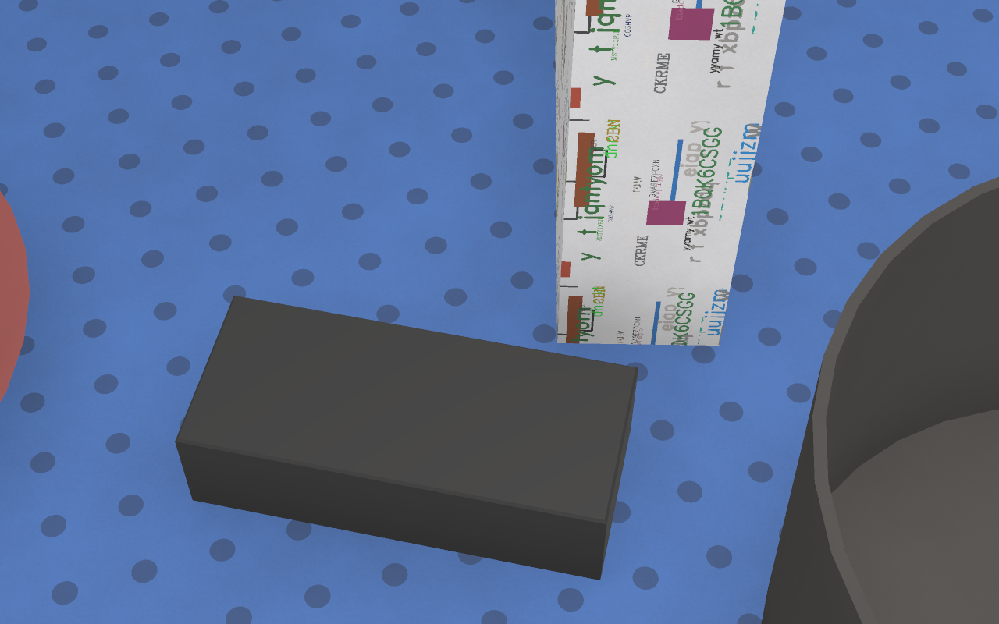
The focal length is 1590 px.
> The spot at (576,308) to the box at (410,435), how far? I need it in millimeters.
76
> Check which of the box at (410,435) and the spot at (192,134) is farther from the camera.
spot at (192,134)
> The spot at (822,329) — depth? I need it in millimeters.
515
> What is the distance between the camera and the spot at (867,264)? I need it in millimeters.
532
